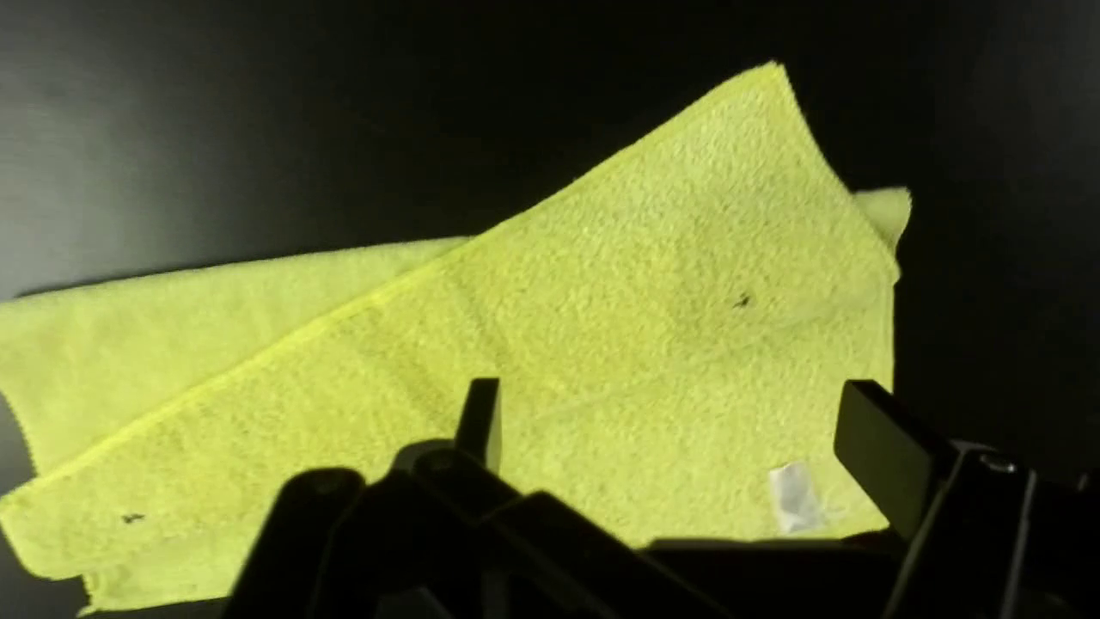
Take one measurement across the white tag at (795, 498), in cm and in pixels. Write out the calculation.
Actual size ~ 2.0 cm
Opposite edges: (773, 505), (817, 493)
Size in the image = sqrt((817 - 773)**2 + (505 - 493)**2) = 46 px
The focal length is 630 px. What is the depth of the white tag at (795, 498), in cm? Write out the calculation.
Distance from the camera = focal length * actual size / size in the image = 630 * 2.0 / 46 = 27.4 cm
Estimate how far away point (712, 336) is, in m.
0.263
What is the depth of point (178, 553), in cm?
26.4
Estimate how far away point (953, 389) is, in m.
0.286
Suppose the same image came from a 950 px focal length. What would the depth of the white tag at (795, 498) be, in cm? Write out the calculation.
Distance from the camera = focal length * actual size / size in the image = 950 * 2.0 / 46 = 41.3 cm
